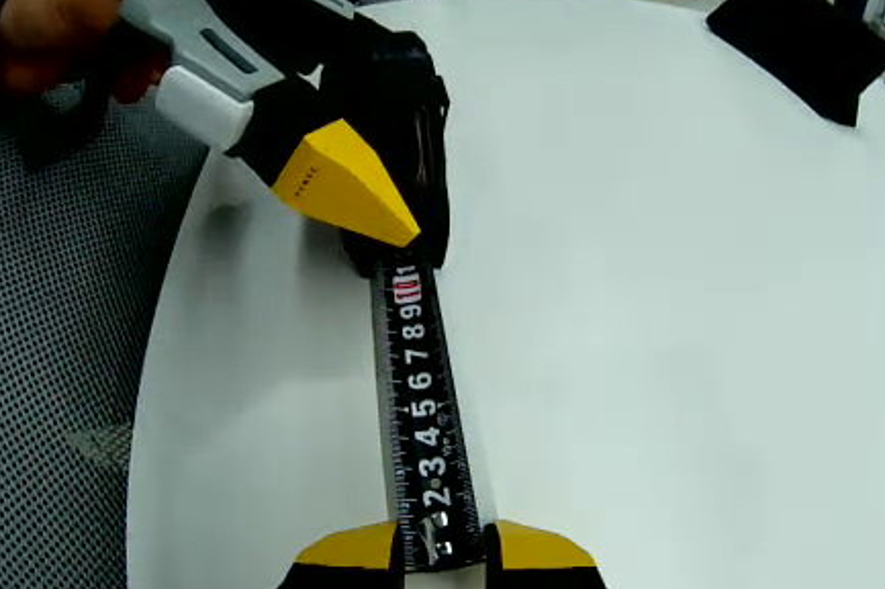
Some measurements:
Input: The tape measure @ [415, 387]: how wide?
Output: ~0.9 in
